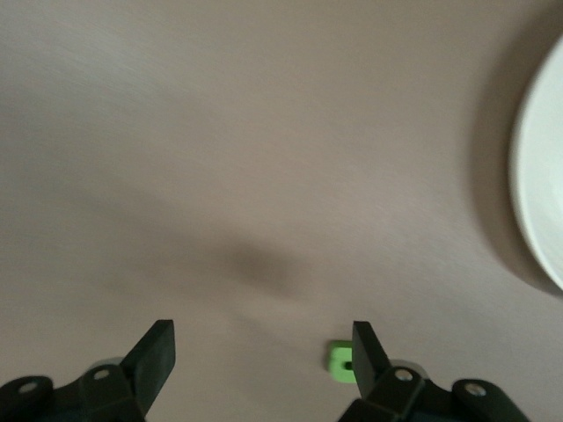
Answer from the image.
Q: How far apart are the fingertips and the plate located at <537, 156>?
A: The gap between the jaw tips and the plate located at <537, 156> is about 18.4 centimetres.
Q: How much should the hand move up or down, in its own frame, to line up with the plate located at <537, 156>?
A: The up/down offset of the plate located at <537, 156> from the tool axis, in the gripper's own frame, is 9.3 centimetres up.
